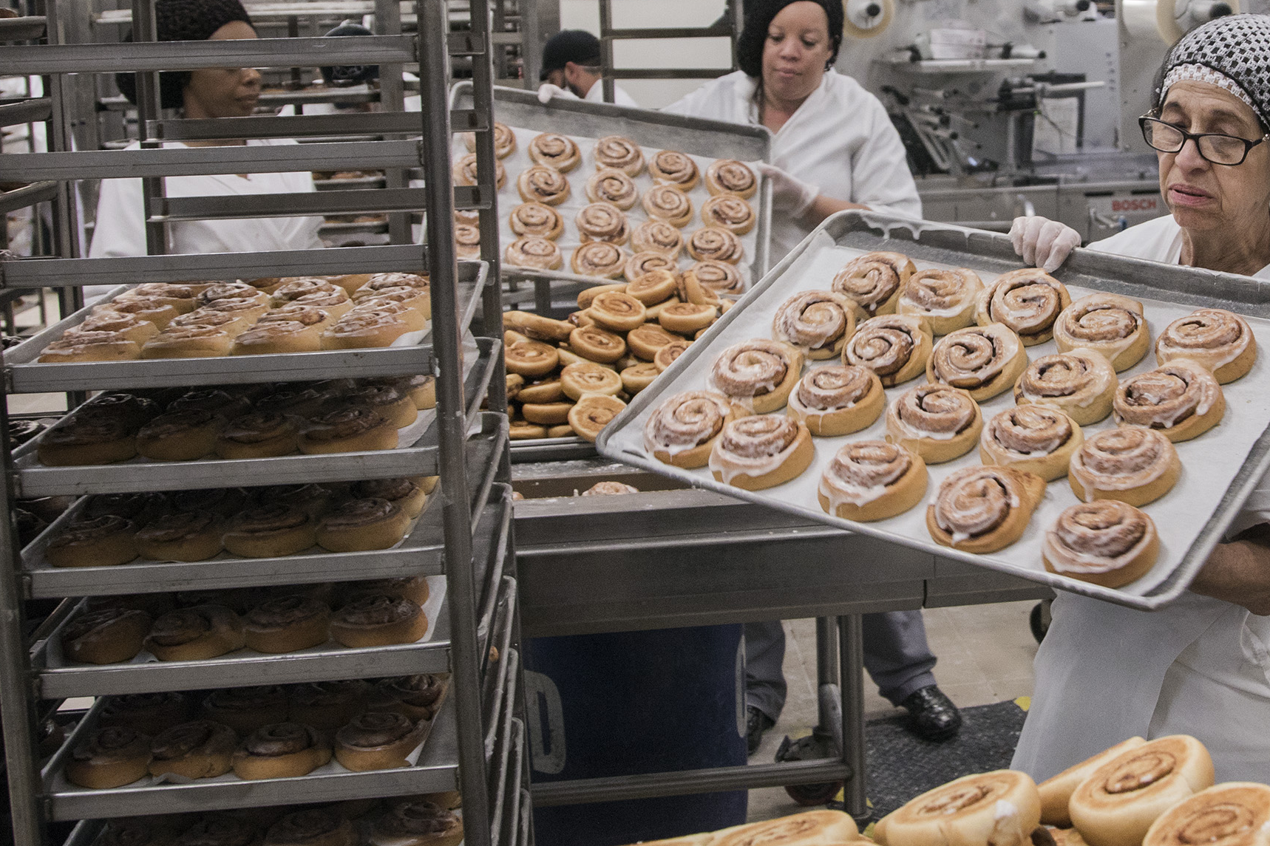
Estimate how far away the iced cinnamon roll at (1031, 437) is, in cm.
165.4
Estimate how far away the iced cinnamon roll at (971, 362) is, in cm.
178.9
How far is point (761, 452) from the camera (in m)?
1.694
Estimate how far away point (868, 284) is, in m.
1.949
